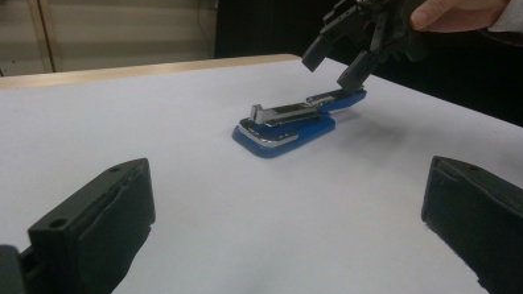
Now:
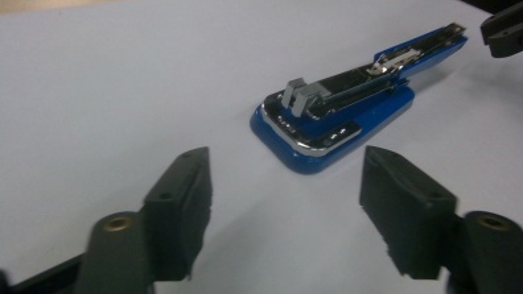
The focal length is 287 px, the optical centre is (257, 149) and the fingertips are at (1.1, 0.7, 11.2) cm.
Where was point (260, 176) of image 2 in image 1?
[237, 162]
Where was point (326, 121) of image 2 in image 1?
[277, 130]
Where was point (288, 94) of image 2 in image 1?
[253, 112]
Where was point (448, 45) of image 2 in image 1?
[353, 95]
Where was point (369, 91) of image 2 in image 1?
[303, 115]
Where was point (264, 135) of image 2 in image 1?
[240, 139]
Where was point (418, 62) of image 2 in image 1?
[333, 102]
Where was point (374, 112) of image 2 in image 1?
[308, 129]
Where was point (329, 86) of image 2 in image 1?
[277, 110]
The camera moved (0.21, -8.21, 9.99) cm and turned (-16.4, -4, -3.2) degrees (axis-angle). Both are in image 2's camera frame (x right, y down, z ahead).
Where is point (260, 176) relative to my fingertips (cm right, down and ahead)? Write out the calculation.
Same point in image 1: (237, 162)
Lens distortion: small
With the camera's turn undone = (237, 162) rotated by (16.4, 4, 3.2) degrees = (259, 78)
Parallax in y = 78 - 176 = -98 px
Pixels from centre = 78 - 149 = -71 px
Depth = (focal length * move down - pixels from centre * move ahead) / parallax = (287 * (-8.21) - (-71) * 9.99) / (-98) = (-2356.27 - (-709.29)) / (-98) = -1646.98 / (-98) = 16.8 cm
Right of the camera = (x - centre x) * depth / focal length = (260 - 257) * 16.8 / 287 = 0.2 cm
Down from the camera = (y - centre y) * depth / focal length = (176 - 149) * 16.8 / 287 = 1.6 cm
Offset = (right, down, depth) - fingertips = (0.2, 1.6, 16.8) - (1.1, 0.7, 11.2) = (-0.9, 0.9, 5.6) cm
Between the fingers? no
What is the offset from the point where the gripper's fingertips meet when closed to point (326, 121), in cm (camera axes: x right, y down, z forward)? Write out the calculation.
Same point in image 1: (277, 130)
Lens distortion: small
With the camera's turn undone = (277, 130) rotated by (16.4, 4, 3.2) degrees = (303, 45)
Parallax in y = 45 - 121 = -76 px
Pixels from centre = 45 - 149 = -104 px
Depth = (focal length * move down - pixels from centre * move ahead) / parallax = (287 * (-8.21) - (-104) * 9.99) / (-76) = (-2356.27 - (-1038.96)) / (-76) = -1317.31 / (-76) = 17.3 cm
Right of the camera = (x - centre x) * depth / focal length = (326 - 257) * 17.3 / 287 = 4.2 cm
Down from the camera = (y - centre y) * depth / focal length = (121 - 149) * 17.3 / 287 = -1.7 cm
Offset = (right, down, depth) - fingertips = (4.2, -1.7, 17.3) - (1.1, 0.7, 11.2) = (3.1, -2.4, 6.1) cm
Between the fingers? no
